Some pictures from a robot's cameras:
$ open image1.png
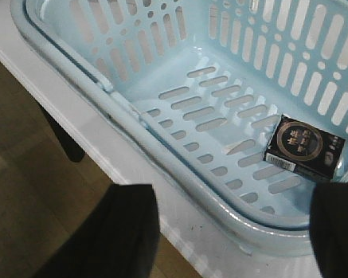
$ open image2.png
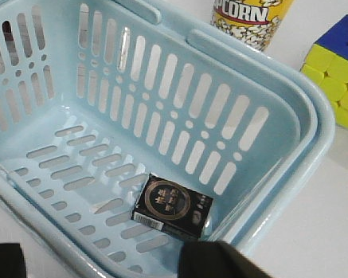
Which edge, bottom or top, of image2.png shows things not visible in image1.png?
top
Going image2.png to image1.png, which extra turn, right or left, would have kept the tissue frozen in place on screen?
right
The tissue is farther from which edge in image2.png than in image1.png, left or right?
right
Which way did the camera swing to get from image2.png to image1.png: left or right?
left
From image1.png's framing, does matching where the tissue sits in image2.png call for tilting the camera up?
yes
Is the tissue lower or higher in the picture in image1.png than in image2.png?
higher
